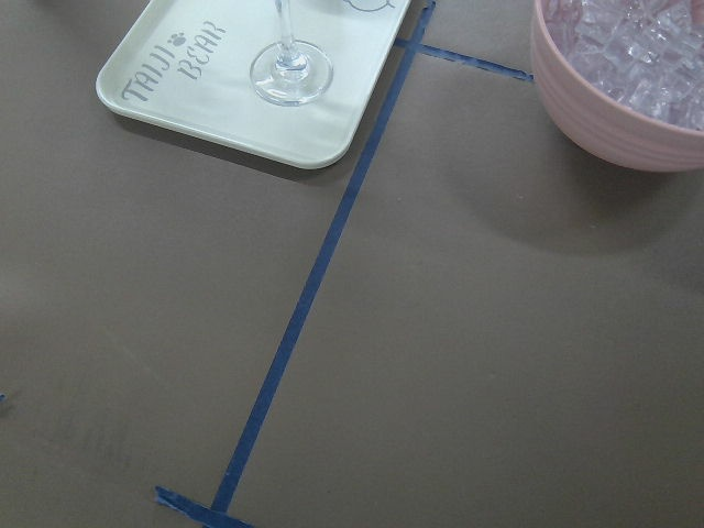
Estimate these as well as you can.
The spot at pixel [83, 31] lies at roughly 46.3 centimeters from the camera.
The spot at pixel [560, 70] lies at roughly 32.7 centimeters from the camera.
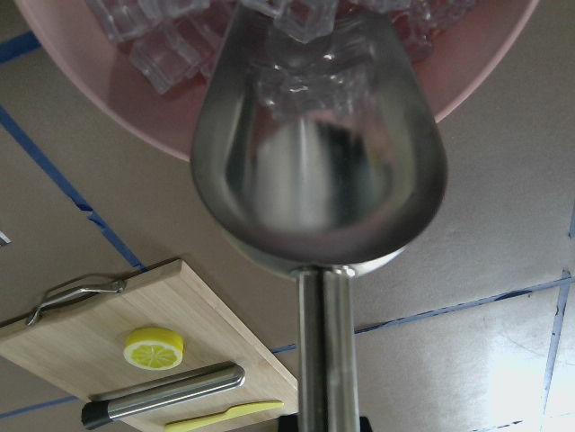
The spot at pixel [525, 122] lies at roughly 31.3 centimeters from the camera.
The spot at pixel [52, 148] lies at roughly 30.2 centimeters from the camera.
